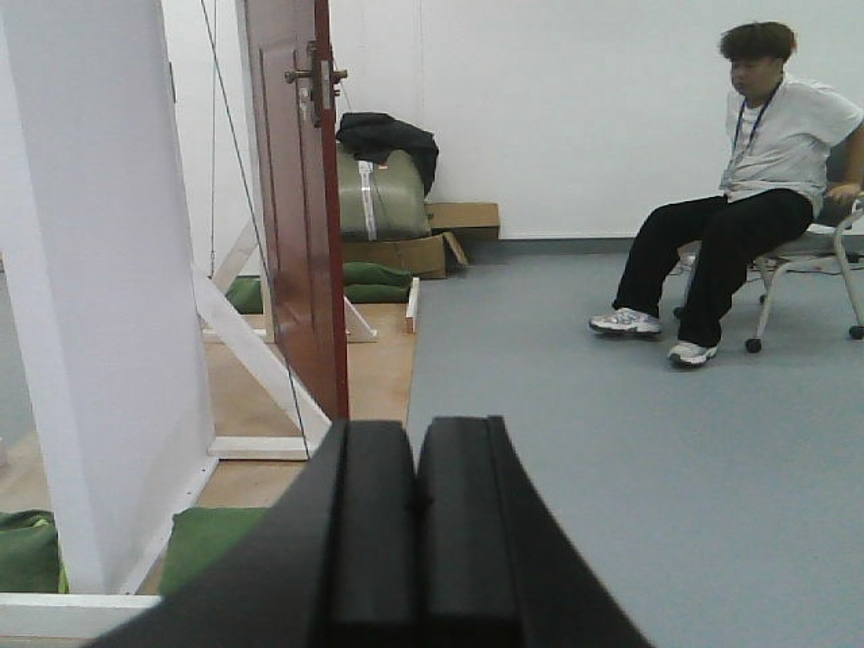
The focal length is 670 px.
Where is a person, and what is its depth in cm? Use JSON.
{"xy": [770, 150], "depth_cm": 253.3}
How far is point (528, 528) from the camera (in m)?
0.085
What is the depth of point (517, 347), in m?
2.783
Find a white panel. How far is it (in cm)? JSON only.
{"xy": [95, 270], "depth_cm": 130.9}
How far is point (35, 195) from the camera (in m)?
1.119
